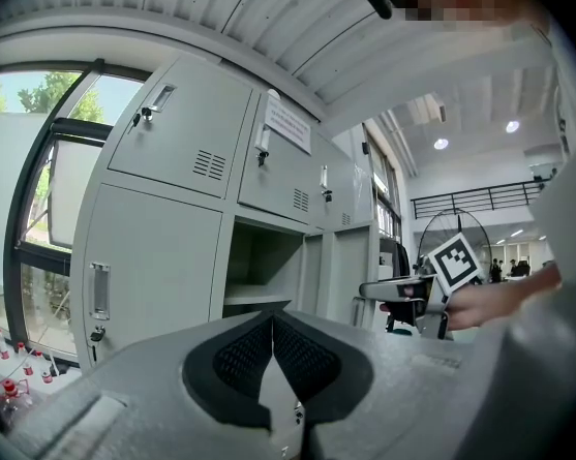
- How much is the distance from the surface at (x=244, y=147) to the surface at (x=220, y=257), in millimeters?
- 294 millimeters
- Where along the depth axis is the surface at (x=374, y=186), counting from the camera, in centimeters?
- 308.5 centimeters
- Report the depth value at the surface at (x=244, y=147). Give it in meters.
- 0.382 meters
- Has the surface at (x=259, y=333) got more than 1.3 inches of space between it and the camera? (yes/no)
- Yes
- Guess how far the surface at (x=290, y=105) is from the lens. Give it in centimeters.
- 122.8 centimeters
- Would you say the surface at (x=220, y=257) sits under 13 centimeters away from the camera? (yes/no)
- No
